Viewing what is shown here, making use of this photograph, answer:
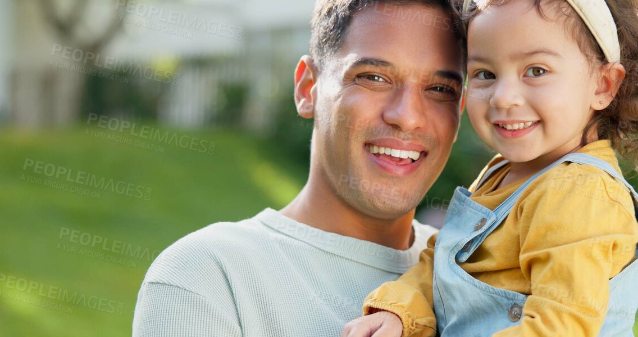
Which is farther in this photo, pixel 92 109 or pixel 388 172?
pixel 92 109

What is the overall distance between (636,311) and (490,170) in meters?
0.55

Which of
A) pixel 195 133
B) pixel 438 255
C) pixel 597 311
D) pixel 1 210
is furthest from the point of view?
pixel 195 133

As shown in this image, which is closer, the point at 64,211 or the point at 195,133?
the point at 64,211

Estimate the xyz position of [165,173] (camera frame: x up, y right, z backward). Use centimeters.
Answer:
(-7, -211, -1250)

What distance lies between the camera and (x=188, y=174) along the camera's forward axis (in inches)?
496

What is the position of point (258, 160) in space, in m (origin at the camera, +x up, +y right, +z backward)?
(0.12, -0.93, -13.81)

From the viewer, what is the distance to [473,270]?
2053 millimetres

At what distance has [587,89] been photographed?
2.13m

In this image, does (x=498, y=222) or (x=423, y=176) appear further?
(x=423, y=176)

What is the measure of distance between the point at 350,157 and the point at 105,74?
1670cm

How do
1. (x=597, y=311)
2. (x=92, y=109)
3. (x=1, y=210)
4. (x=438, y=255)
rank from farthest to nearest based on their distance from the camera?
(x=92, y=109)
(x=1, y=210)
(x=438, y=255)
(x=597, y=311)

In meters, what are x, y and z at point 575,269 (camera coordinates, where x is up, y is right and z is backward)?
(-0.21, 0.53, -1.78)

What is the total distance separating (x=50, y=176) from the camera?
1171cm

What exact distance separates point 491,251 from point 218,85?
14.7 m

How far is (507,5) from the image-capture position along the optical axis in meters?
2.11

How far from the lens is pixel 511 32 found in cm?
208

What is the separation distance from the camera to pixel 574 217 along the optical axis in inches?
72.9

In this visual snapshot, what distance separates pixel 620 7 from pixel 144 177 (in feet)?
34.3

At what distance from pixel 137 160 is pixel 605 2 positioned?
11013 mm

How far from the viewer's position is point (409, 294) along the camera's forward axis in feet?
6.84

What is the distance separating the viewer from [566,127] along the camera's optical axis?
2.07 m

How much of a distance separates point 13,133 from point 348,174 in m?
11.9
